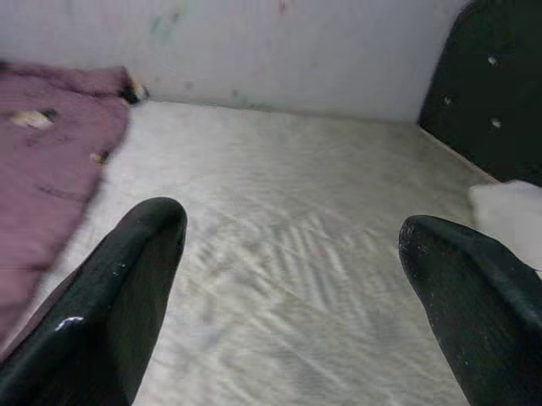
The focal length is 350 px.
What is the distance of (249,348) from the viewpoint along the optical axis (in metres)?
0.485

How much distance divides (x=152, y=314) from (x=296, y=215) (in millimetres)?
713

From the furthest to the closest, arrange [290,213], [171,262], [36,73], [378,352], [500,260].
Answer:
[36,73]
[290,213]
[378,352]
[171,262]
[500,260]

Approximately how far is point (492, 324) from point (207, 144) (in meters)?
1.028

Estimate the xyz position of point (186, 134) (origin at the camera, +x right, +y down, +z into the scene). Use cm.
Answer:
(-27.1, -21.6, 108.4)

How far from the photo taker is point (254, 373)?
45.4 cm

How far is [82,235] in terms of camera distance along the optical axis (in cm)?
63.1

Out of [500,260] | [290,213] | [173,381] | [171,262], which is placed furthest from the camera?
[290,213]

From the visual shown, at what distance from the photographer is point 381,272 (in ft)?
2.175

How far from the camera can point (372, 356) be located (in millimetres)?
502

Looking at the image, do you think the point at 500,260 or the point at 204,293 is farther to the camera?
the point at 204,293

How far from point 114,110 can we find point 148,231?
115.0 cm

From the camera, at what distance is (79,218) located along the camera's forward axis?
655 mm

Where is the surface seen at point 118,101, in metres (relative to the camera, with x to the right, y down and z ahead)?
(-0.514, -0.338, 1.140)

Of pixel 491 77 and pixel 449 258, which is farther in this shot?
pixel 491 77

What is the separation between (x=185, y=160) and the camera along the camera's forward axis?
0.937 metres

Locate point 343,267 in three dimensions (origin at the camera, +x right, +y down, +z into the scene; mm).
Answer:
(136, 126, 659)

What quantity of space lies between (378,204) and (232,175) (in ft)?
1.279

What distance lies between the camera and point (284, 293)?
58.2 cm

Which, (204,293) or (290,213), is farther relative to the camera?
(290,213)

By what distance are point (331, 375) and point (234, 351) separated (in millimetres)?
138

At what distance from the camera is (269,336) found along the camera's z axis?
50.7 cm

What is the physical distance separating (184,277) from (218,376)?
187 mm
